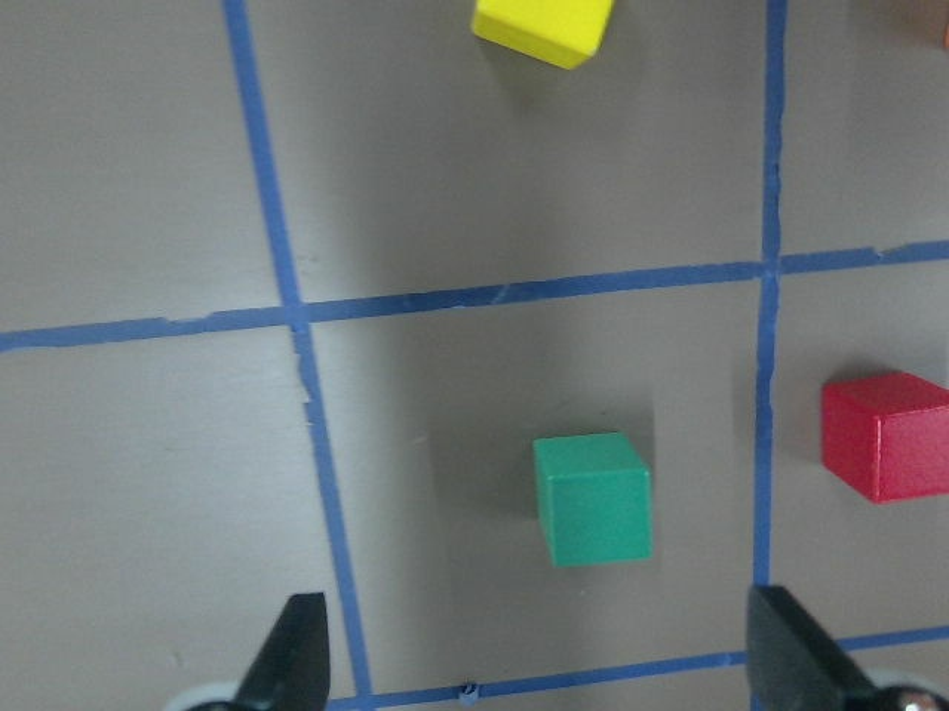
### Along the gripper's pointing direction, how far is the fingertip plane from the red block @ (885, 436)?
About 17.2 cm.

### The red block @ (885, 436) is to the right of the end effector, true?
Yep.

